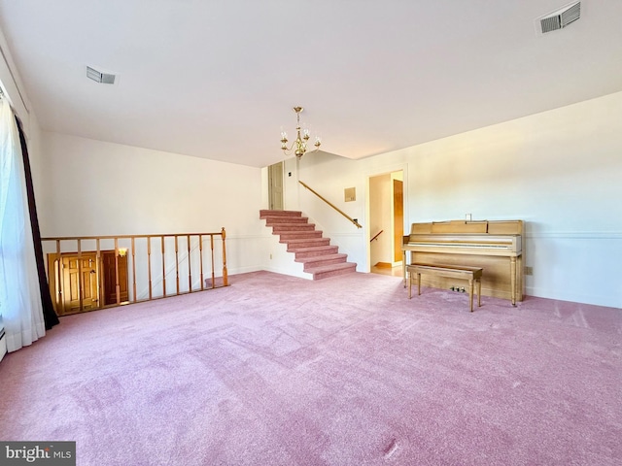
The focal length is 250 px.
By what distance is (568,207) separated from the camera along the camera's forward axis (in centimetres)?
324

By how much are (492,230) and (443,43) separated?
2.56 m

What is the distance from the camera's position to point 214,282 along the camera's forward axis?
15.0 ft

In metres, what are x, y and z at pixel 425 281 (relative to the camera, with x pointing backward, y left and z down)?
(-4.25, -1.91, 0.80)

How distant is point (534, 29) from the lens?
193cm

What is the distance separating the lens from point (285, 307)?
3.23 meters

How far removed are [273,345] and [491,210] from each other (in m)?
3.69

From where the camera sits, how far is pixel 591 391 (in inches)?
59.5

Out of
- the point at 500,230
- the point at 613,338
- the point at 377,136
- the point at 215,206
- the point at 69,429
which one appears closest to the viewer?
the point at 69,429

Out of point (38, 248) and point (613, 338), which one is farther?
point (38, 248)

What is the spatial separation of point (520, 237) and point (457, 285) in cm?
104

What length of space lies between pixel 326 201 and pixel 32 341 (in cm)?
528

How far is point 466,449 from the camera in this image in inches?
44.7

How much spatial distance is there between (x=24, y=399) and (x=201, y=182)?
14.7 feet

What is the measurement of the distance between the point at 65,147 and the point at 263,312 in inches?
163

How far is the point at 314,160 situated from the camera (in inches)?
261

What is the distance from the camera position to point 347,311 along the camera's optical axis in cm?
303

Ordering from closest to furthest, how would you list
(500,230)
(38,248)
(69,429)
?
(69,429), (38,248), (500,230)

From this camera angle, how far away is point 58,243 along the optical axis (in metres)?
2.95

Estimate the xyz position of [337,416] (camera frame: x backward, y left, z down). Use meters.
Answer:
(-1.35, -0.14, 0.97)

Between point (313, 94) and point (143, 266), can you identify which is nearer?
point (313, 94)

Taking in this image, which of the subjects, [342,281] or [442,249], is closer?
[442,249]

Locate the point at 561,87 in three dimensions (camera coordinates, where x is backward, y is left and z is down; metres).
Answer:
(-2.75, -2.71, -1.57)
